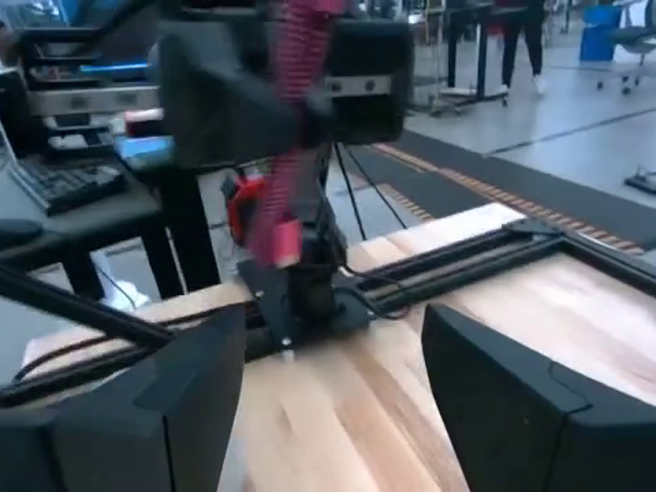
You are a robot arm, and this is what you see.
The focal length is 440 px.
Operator: Depth-wise, which is further back, the point at [552, 75] or the point at [272, 116]?
Robot: The point at [552, 75]
Operator: Quick one: depth of the blurred pink strip near [299, 62]?
Robot: 14.3 centimetres
Operator: The point at [116, 110] is how far from the camera?
Robot: 18.8 centimetres
Operator: depth from camera for the point at [201, 52]
Robot: 17.4 centimetres
